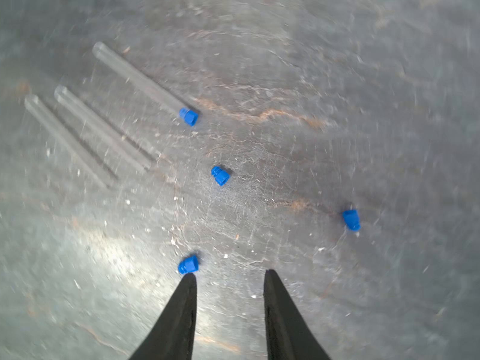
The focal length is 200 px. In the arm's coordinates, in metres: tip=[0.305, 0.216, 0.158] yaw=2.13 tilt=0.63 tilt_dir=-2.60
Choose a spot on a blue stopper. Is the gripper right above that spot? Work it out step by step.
Blue stopper: at (220, 175)
Where the gripper would land: (226, 242)
Gap right in the picture ~ -0.008 m
Gap up in the picture ~ 0.074 m
Picture right, in the arm's axes = (cos(yaw), sin(yaw)) = (cos(2.13), sin(2.13)) = (-0.531, 0.848)
Picture up, in the arm's axes = (-sin(yaw), cos(yaw)) = (-0.848, -0.531)
Move = gap right * picture right + gap up * picture up = -0.008 * (-0.531, 0.848) + 0.074 * (-0.848, -0.531) = (-0.059, -0.046) m
Goal = tip + move = (0.305, 0.216) + (-0.059, -0.046) = (0.246, 0.170) m
Distance to move = sqrt((-0.059)**2 + (-0.046)**2) = 0.075 m
Lined up (within 0.02 m)? 0.075 >= 0.02, so no
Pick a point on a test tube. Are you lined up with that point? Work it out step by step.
Test tube: at (104, 54)
Where the gripper would land: (226, 242)
Gap right in the picture ~ -0.162 m
Gap up in the picture ~ 0.222 m
Picture right, in the arm's axes = (cos(yaw), sin(yaw)) = (cos(2.13), sin(2.13)) = (-0.531, 0.848)
Picture up, in the arm's axes = (-sin(yaw), cos(yaw)) = (-0.848, -0.531)
Move = gap right * picture right + gap up * picture up = -0.162 * (-0.531, 0.848) + 0.222 * (-0.848, -0.531) = (-0.102, -0.255) m
Goal = tip + move = (0.305, 0.216) + (-0.102, -0.255) = (0.203, -0.039) m
Distance to move = sqrt((-0.102)**2 + (-0.255)**2) = 0.275 m
Lined up (within 0.02 m)? 0.275 >= 0.02, so no
